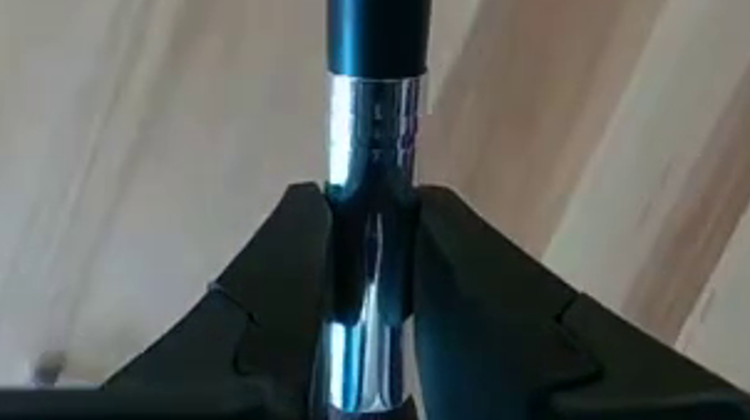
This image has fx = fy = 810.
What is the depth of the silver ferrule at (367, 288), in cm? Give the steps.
Real size ≈ 3.8 cm
Edge pixels: (363, 412), (375, 81)
Size in pixels = √((375 − 363)² + (412 − 81)²) = 331 px
Depth = focal length × real size ÷ size in pixels = 810 × 3.8 ÷ 331 = 9.3 cm
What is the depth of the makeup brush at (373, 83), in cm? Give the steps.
Real size ≈ 1.0 cm
Edge pixels: (332, 83), (421, 84)
Size in pixels = √((421 − 332)² + (84 − 83)²) = 89 px
Depth = focal length × real size ÷ size in pixels = 810 × 1.0 ÷ 89 = 9.1 cm
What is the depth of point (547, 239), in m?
0.213
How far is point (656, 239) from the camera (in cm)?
21.2
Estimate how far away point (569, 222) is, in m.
0.212
